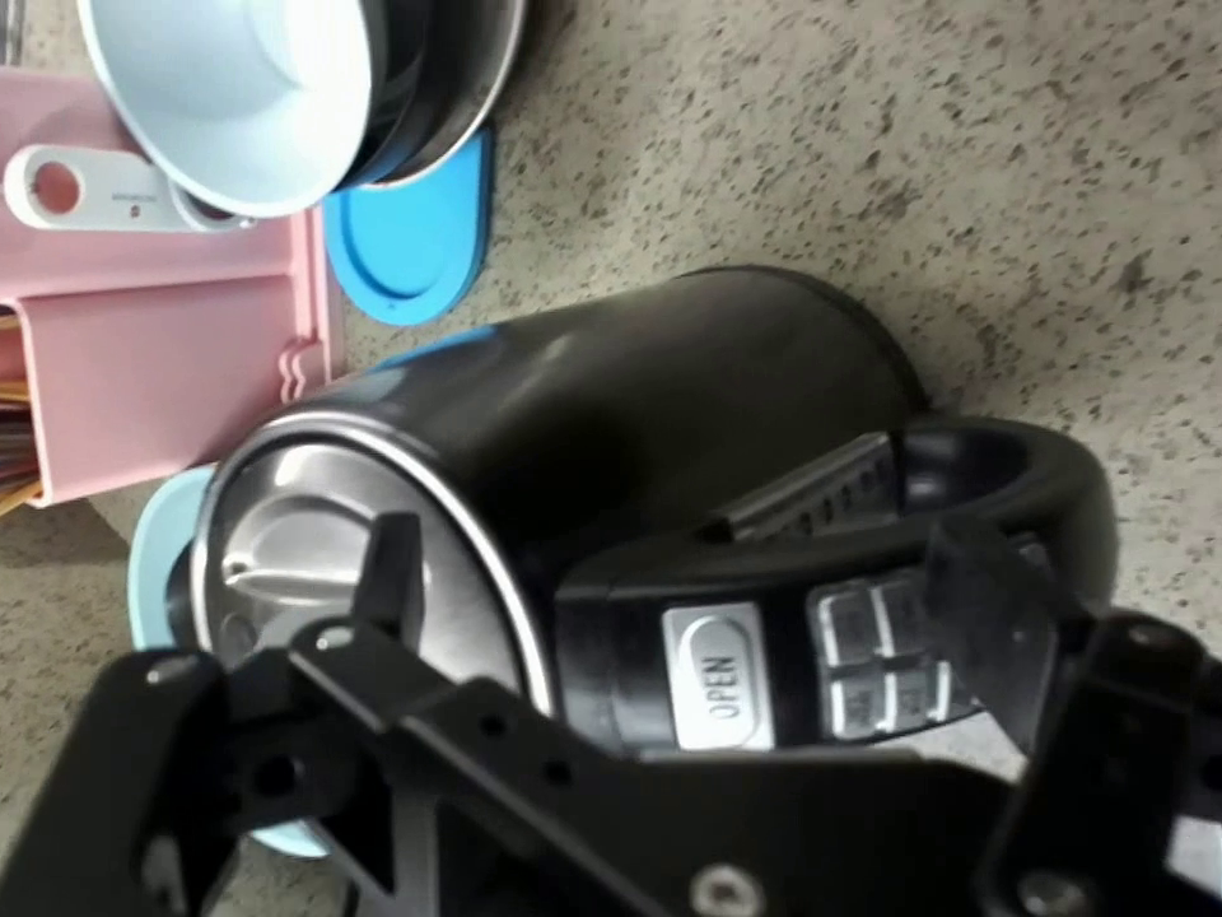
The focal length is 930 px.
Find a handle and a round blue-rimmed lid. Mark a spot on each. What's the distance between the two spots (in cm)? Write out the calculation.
Handle: pixel (82, 189), depth ≈ 41.2 cm
Round blue-rimmed lid: pixel (404, 231), depth ≈ 48.7 cm
Difference in the image plane ≈ 13.4 cm
Depth difference = 48.7 - 41.2 = 7.5 cm
Total distance = sqrt(difference in the image plane^2 + depth difference^2) = sqrt(13.4^2 + 7.5^2) = 15.4 cm
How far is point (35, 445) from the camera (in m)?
0.464
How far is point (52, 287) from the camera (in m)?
0.424
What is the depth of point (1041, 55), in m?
0.313
